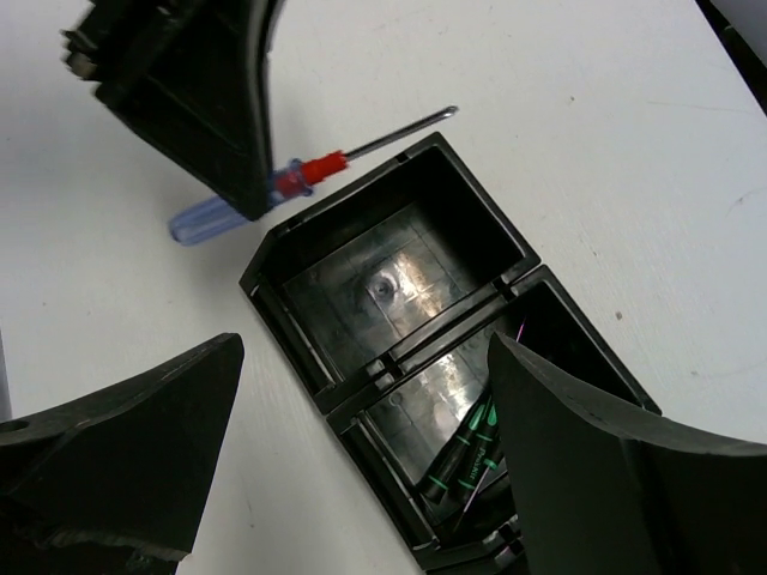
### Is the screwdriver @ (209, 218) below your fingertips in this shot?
No.

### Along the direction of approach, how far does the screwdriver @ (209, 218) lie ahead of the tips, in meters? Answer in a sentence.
The remaining forward travel before the fingers are even with the screwdriver @ (209, 218) is 0.108m.

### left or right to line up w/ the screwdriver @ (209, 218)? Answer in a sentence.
To line up with the screwdriver @ (209, 218), the gripper must shift left.

